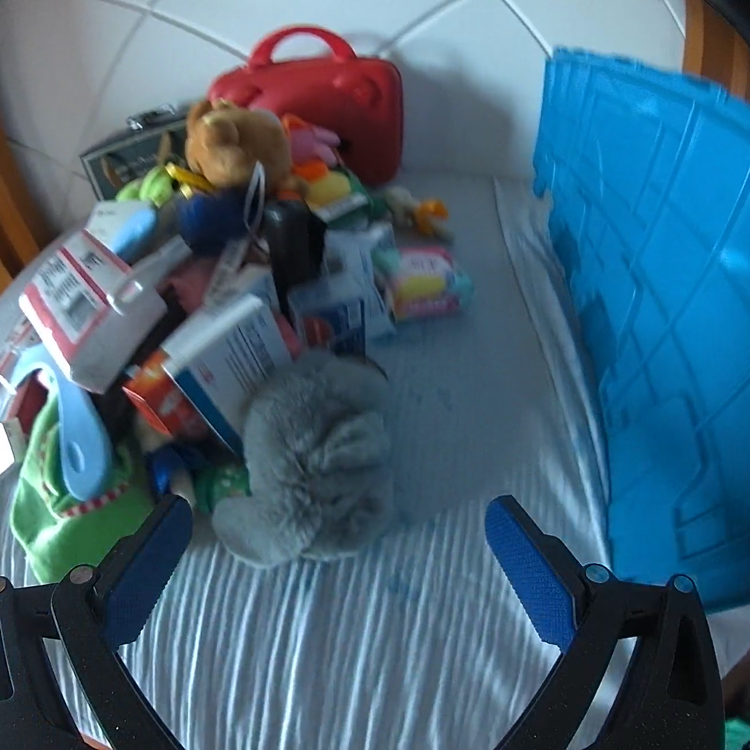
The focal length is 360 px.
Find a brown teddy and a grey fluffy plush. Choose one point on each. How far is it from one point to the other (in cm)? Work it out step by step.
Brown teddy: at (237, 145), depth ~ 24.9 cm
Grey fluffy plush: at (318, 462), depth ~ 18.8 cm
Gap across the image ~ 26.8 cm
Depth gap = 24.9 - 18.8 = 6.1 cm
Distance = sqrt(gap across the image**2 + depth gap**2) = sqrt(26.8**2 + 6.1**2) = 27.5 cm
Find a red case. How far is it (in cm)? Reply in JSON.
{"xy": [323, 98], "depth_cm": 33.8}
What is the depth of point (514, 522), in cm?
8.9
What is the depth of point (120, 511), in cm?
19.8
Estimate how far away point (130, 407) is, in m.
0.219
